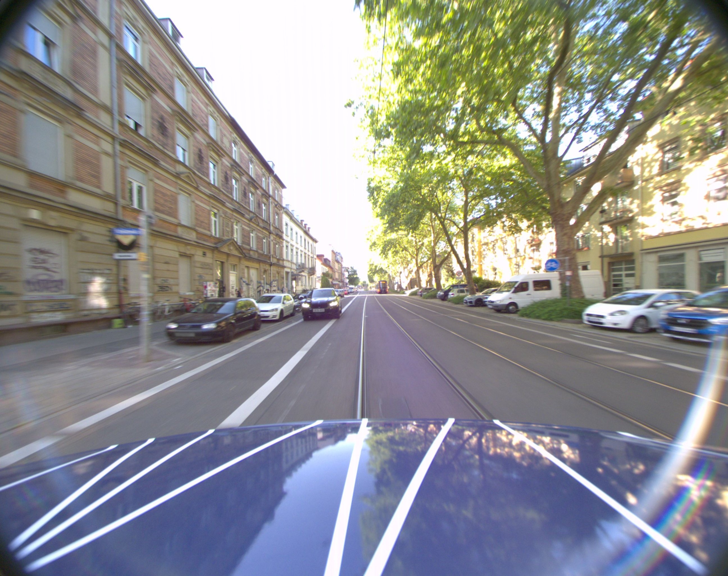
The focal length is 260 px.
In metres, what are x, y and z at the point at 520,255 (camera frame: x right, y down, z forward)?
(21.22, -4.81, 35.04)

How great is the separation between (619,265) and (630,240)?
228cm

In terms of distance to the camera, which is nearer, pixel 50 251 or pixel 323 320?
pixel 50 251

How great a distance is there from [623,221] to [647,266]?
12.7ft

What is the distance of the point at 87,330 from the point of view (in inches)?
382

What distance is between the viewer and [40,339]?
27.6 ft

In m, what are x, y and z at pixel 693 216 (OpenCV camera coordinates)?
(21.25, -4.78, 16.57)

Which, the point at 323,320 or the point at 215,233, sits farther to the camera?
the point at 215,233

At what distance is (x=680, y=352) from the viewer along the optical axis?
7.09m

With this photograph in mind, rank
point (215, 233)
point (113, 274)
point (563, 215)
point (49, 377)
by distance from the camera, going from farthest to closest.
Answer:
point (215, 233), point (563, 215), point (113, 274), point (49, 377)

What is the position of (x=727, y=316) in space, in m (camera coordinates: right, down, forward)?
(9.67, 0.68, 6.83)

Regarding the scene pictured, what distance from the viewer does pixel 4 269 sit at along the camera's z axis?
24.6 feet

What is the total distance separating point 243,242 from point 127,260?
12637 millimetres

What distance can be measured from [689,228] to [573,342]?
698 inches

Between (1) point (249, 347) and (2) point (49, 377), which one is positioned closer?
(2) point (49, 377)

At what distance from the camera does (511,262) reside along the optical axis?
37.1m

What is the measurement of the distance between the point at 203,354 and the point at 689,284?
27.7 m

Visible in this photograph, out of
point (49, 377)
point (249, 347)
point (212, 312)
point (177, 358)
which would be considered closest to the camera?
point (49, 377)

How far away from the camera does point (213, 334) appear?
768 cm

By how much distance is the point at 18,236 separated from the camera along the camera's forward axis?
787cm

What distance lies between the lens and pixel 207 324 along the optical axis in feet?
25.7

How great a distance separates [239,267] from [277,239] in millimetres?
9987

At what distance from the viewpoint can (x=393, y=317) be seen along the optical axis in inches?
603
